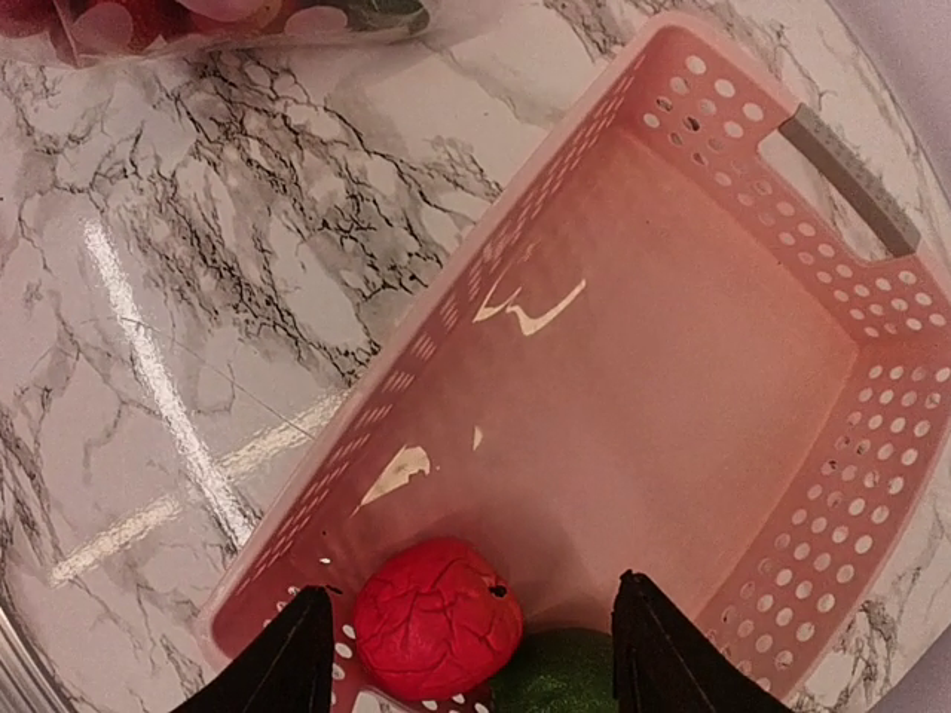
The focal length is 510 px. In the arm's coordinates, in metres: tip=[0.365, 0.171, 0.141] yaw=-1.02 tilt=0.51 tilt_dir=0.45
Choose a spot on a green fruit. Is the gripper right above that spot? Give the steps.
Green fruit: pixel (562, 670)
Where the gripper would land: (450, 486)
Offset right in the picture ≈ 0.043 m
Offset up in the picture ≈ -0.072 m
Picture right, in the arm's axes = (cos(yaw), sin(yaw)) = (cos(-1.02), sin(-1.02)) = (0.523, -0.852)
Picture up, in the arm's axes = (-sin(yaw), cos(yaw)) = (0.852, 0.523)
Move = offset right × picture right + offset up × picture up = 0.043 × (0.523, -0.852) + (-0.072) × (0.852, 0.523) = (-0.039, -0.074) m
Target = tip + move = (0.365, 0.171) + (-0.039, -0.074) = (0.326, 0.097) m
Length of the move = √((-0.039)² + (-0.074)²) = 0.084 m
Lined up (within 0.02 m)? 0.084 ≥ 0.02, so no
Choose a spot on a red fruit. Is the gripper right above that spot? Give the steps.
Red fruit: pixel (437, 620)
Where the gripper would land: (450, 486)
Offset right in the picture ≈ -0.007 m
Offset up in the picture ≈ -0.038 m
Picture right, in the arm's axes = (cos(yaw), sin(yaw)) = (cos(-1.02), sin(-1.02)) = (0.523, -0.852)
Picture up, in the arm's axes = (-sin(yaw), cos(yaw)) = (0.852, 0.523)
Move = offset right × picture right + offset up × picture up = -0.007 × (0.523, -0.852) + (-0.038) × (0.852, 0.523) = (-0.036, -0.014) m
Target = tip + move = (0.365, 0.171) + (-0.036, -0.014) = (0.329, 0.157) m
Length of the move = √((-0.036)² + (-0.014)²) = 0.039 m
Lined up (within 0.02 m)? 0.039 ≥ 0.02, so no
